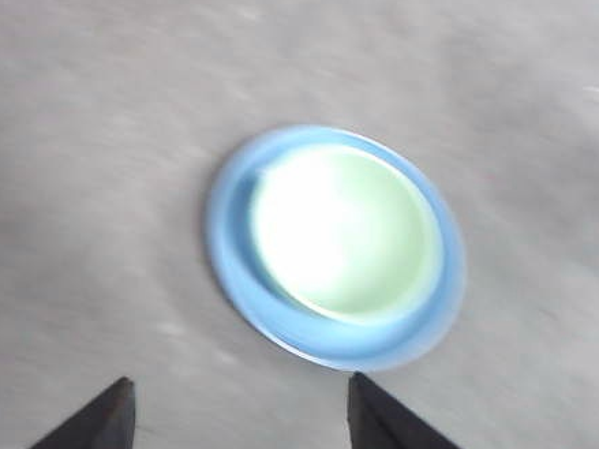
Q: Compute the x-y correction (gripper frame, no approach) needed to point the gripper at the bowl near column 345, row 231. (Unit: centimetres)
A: 8.2 right; 9.4 down
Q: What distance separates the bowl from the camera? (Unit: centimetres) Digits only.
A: 50.1
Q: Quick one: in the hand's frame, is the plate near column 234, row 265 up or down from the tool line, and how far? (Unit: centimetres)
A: 10.2 down
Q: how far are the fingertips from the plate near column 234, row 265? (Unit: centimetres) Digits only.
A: 33.0
